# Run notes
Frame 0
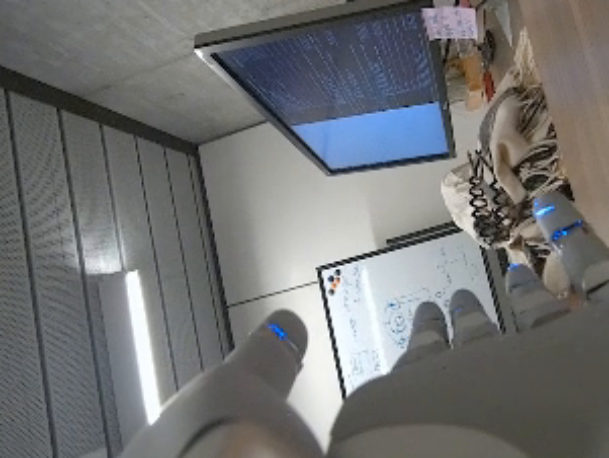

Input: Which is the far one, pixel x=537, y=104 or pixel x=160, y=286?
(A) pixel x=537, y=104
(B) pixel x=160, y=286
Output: (B) pixel x=160, y=286
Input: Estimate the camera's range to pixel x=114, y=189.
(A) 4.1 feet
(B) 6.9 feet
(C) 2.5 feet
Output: (B) 6.9 feet
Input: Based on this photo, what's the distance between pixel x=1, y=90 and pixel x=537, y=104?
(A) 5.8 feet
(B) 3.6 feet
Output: (A) 5.8 feet
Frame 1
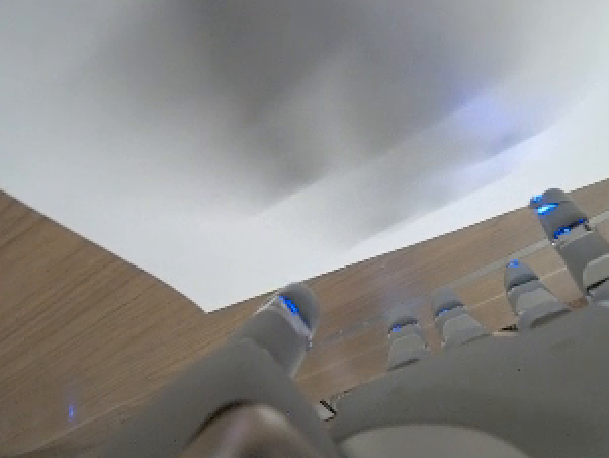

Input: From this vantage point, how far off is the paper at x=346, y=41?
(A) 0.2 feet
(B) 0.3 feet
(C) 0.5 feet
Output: (C) 0.5 feet
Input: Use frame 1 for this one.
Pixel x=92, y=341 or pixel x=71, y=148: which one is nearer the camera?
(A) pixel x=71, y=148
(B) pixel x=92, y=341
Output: (A) pixel x=71, y=148
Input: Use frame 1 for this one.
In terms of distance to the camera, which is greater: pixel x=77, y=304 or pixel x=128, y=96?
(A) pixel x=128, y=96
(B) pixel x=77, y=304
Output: (B) pixel x=77, y=304
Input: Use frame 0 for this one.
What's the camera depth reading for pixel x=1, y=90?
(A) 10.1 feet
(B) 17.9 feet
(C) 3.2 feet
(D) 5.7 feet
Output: (D) 5.7 feet
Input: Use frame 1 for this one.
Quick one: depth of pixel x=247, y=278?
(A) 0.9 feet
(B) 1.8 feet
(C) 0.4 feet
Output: (A) 0.9 feet
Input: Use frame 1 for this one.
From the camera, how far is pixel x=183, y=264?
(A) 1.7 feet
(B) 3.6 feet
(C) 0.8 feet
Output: (C) 0.8 feet
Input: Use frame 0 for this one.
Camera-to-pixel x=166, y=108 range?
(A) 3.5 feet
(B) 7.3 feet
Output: (B) 7.3 feet
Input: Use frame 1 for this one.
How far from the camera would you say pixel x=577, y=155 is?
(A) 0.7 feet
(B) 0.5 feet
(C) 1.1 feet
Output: (A) 0.7 feet
